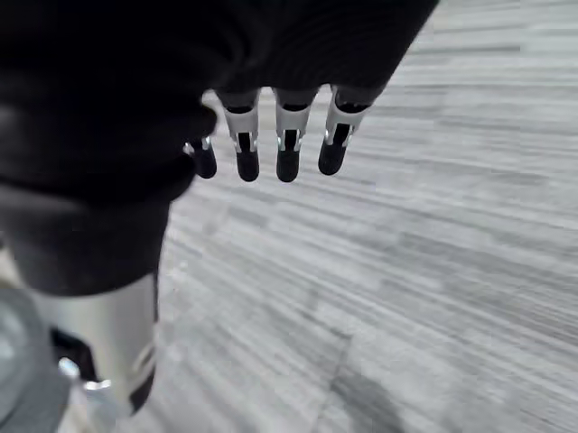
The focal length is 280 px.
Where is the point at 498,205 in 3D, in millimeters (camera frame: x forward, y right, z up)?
(468, 354, 46)

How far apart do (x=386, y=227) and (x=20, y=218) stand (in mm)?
544

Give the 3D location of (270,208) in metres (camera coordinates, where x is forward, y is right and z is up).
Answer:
(0.698, -0.031, 0.060)

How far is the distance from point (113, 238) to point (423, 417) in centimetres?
49.1

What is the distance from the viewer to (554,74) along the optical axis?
1.667ft

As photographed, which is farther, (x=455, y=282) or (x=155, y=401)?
(x=155, y=401)

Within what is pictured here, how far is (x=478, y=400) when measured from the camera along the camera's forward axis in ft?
1.253

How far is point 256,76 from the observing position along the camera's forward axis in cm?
7.8

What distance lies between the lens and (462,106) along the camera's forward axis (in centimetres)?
57.0

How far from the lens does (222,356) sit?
2.054 feet

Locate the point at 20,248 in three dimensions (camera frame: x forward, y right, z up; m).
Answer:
(0.061, -0.057, -0.003)

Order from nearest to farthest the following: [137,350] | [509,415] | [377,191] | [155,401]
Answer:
[137,350] → [509,415] → [377,191] → [155,401]

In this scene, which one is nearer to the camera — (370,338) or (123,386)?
(123,386)

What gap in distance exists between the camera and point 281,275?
61.2 cm

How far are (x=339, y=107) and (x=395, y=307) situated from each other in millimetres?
431

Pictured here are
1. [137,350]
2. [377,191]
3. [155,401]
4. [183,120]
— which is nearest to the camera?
[183,120]

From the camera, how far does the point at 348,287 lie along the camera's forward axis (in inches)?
20.80

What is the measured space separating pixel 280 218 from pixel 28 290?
606 millimetres

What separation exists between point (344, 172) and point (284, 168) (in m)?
0.481

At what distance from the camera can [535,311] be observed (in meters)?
0.390

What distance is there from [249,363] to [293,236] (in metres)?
0.282

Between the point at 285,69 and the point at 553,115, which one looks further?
the point at 553,115

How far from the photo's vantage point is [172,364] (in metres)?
0.703
